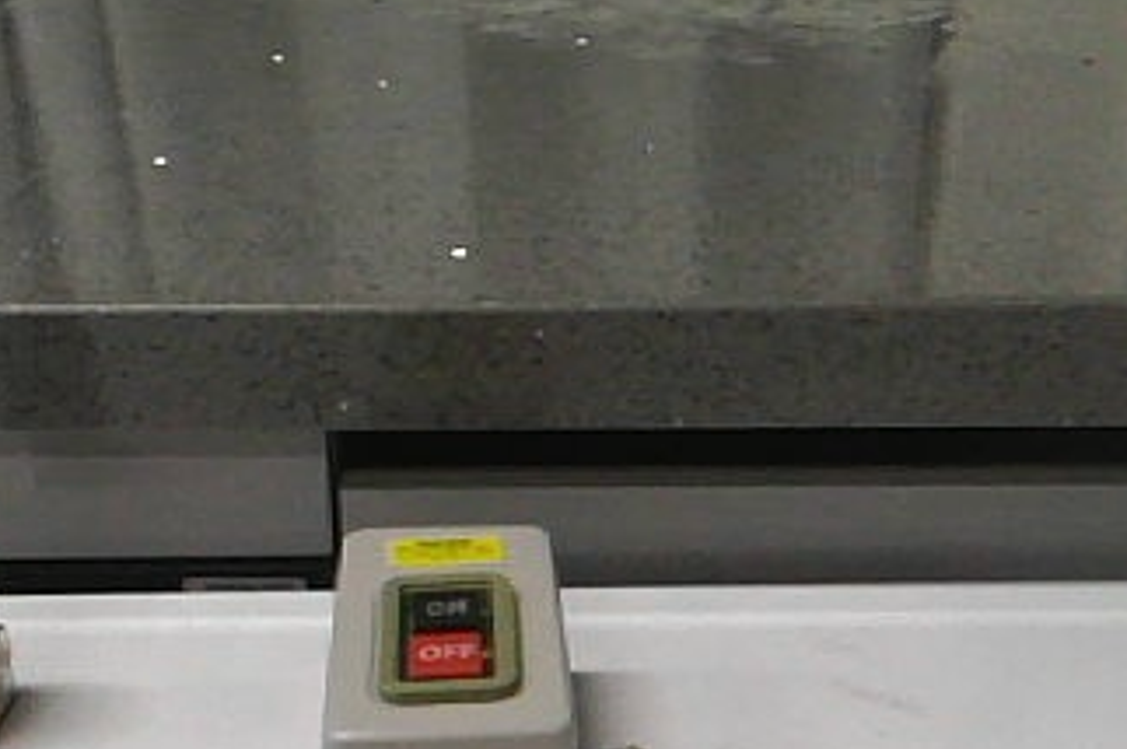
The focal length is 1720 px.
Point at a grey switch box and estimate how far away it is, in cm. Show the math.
Position in the image: (453, 673)
Edges: (327, 717), (572, 717)
Apparent span = 572 - 327 = 245 px
True span: about 5.7 cm
Distance = focal length * true span / apparent span = 1720 * 5.7 / 245 = 40.0 cm
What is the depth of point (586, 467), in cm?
55.3
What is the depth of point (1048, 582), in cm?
55.8
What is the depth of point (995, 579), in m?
0.56
